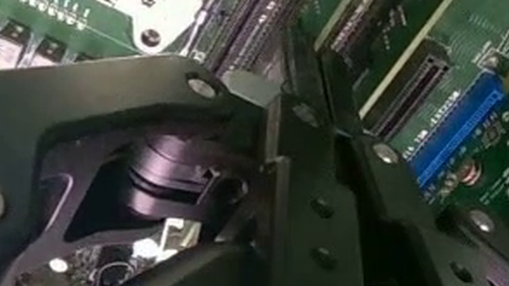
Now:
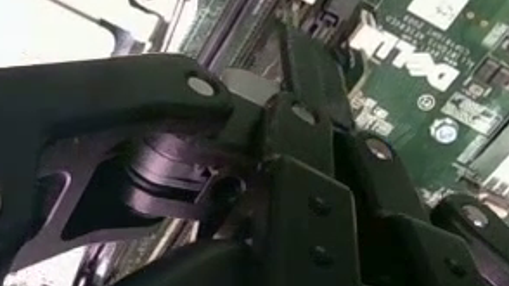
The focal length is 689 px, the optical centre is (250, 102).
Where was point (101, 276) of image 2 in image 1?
hidden
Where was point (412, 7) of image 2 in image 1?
out of view
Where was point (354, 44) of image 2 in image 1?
out of view
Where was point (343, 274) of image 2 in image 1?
on the gripper
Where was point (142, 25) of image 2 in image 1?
out of view
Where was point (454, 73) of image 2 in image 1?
out of view
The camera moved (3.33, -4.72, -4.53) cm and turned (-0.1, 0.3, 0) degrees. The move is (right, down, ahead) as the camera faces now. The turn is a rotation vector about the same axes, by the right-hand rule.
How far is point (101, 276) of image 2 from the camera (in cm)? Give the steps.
In image 1: hidden, so can't triangulate
Depth ≈ 24.9 cm
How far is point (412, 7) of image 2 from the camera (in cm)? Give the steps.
In image 1: out of view, so can't triangulate
Depth ≈ 19.1 cm
